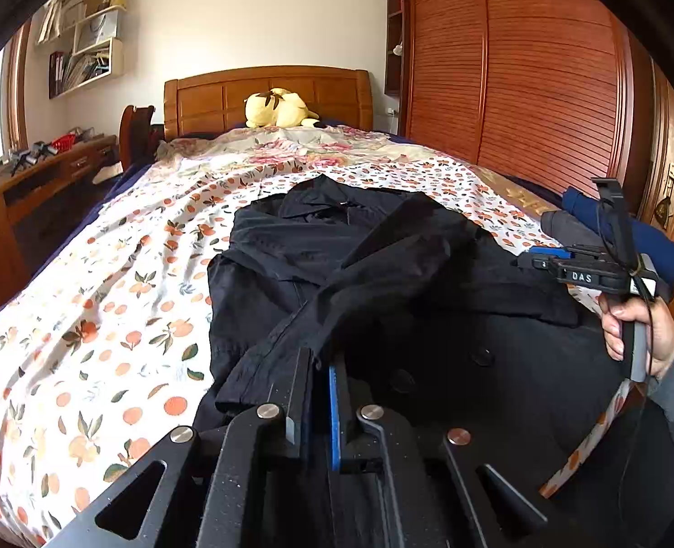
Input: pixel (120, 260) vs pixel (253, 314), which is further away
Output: pixel (120, 260)
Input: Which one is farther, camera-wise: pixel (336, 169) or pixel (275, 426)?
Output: pixel (336, 169)
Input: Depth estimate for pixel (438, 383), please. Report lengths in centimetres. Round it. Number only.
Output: 21
